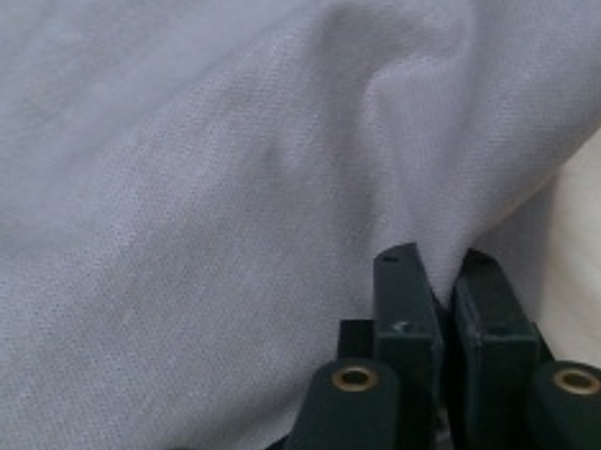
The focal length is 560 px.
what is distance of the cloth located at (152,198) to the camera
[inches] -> 4in
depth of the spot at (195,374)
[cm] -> 9cm
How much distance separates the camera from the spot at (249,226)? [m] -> 0.10m
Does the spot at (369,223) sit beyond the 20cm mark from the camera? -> nope
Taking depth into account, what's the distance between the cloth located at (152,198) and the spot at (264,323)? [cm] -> 3cm
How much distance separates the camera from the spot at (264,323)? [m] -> 0.10m
